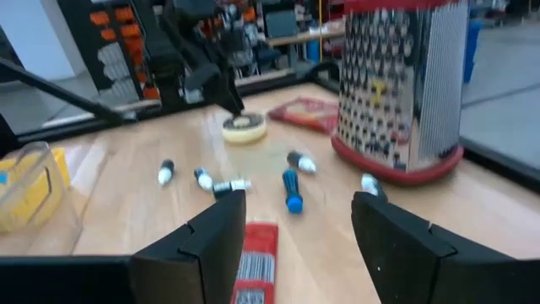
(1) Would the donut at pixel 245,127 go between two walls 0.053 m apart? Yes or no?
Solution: no
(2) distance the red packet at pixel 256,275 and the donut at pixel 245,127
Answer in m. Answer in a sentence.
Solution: The 3D distance between the red packet at pixel 256,275 and the donut at pixel 245,127 comes to 0.29 m.
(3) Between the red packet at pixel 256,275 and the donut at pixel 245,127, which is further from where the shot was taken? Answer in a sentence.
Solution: Depth comparison of the donut at pixel 245,127 and the red packet at pixel 256,275: the farther is the donut.
